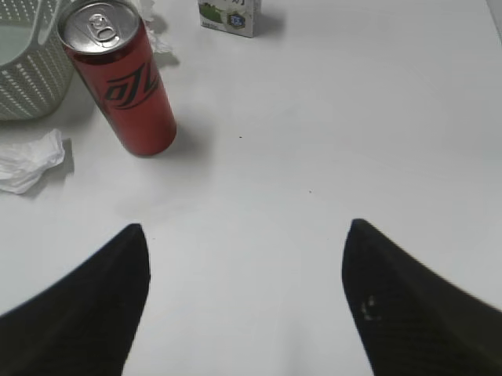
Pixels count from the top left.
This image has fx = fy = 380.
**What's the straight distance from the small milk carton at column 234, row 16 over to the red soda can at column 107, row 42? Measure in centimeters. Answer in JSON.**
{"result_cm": 20.4}

